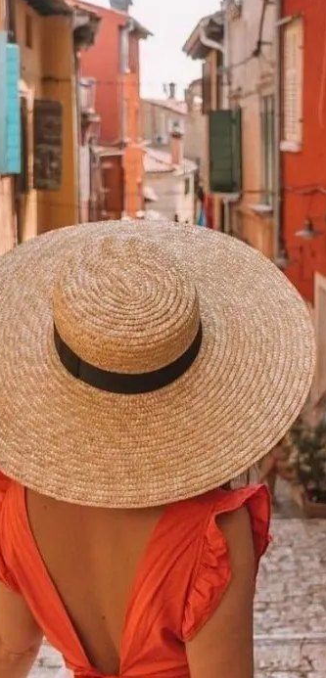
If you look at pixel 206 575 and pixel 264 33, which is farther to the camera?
pixel 264 33

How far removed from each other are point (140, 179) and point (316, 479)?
25.6 metres

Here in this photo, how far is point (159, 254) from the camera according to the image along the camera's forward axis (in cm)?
215

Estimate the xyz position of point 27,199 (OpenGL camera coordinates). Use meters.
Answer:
(-2.08, 2.15, -17.89)

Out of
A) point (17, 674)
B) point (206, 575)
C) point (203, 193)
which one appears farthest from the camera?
point (203, 193)

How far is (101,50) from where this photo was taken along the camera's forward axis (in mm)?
34251

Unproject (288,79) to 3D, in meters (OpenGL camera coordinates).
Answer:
(1.55, 3.21, -14.45)

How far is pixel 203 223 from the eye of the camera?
2904 cm

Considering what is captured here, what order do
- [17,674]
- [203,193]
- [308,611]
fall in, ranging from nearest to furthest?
[17,674], [308,611], [203,193]

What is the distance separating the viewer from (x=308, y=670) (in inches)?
223

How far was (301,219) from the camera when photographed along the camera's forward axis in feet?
45.0

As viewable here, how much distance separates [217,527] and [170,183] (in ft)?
142

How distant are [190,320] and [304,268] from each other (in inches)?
452

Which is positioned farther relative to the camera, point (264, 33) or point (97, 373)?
point (264, 33)

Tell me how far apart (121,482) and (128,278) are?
367 millimetres

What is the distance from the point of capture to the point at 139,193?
3499 cm

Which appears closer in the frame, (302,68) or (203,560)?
(203,560)

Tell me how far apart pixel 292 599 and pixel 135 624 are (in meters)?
5.26

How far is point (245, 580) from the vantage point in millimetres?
2013

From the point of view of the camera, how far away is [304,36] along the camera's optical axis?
13.2 m

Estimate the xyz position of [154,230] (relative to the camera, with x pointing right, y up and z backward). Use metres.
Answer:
(-0.02, 0.22, -2.35)

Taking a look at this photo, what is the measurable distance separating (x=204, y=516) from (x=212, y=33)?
2163cm

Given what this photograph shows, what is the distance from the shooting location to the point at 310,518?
10.2m
